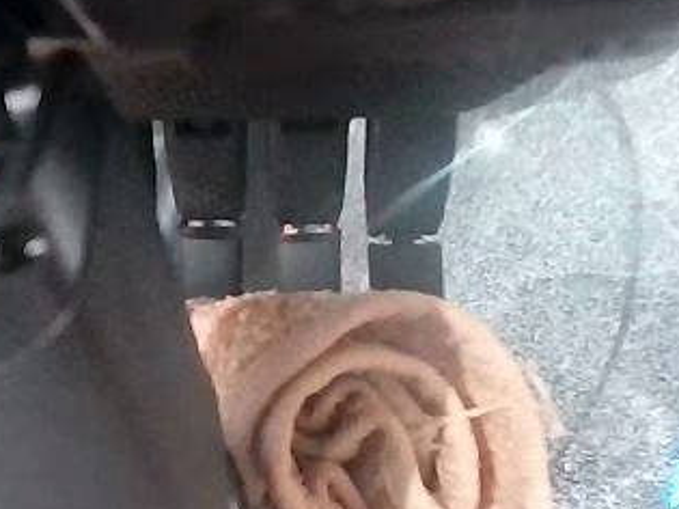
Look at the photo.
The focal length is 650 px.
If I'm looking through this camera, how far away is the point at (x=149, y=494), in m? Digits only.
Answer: 0.077
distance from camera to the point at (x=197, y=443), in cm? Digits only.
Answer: 8.3
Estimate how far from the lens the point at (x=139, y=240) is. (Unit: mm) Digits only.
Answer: 69
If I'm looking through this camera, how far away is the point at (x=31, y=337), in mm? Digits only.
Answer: 58
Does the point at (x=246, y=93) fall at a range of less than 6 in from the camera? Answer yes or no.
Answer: yes
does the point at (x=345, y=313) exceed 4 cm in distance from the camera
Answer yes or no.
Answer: yes
